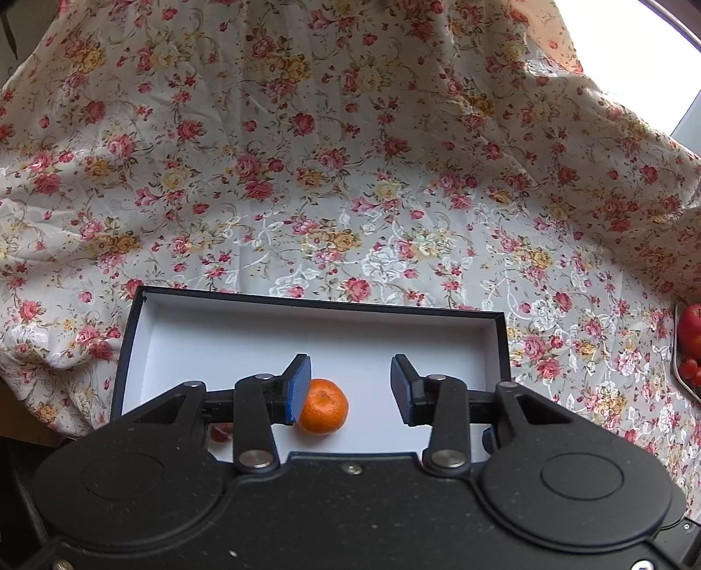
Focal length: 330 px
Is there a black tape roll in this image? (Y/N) N
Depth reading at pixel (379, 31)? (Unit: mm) About 259 millimetres
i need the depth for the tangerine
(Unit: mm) About 218 millimetres
